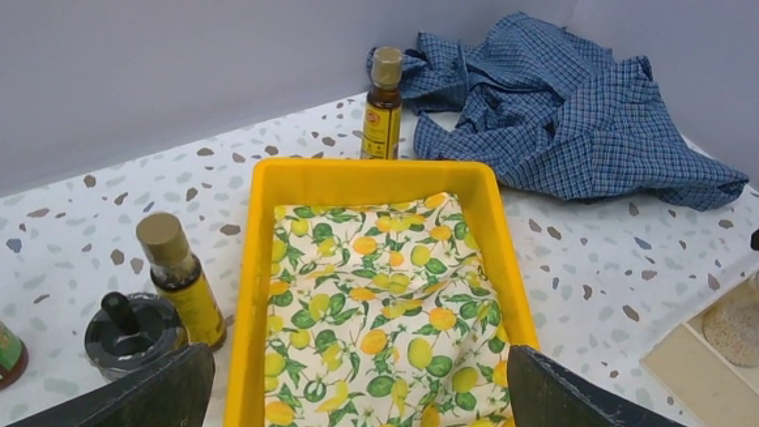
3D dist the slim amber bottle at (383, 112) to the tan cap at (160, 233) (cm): 26.9
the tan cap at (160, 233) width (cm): 2.7
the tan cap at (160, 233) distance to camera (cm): 33.9
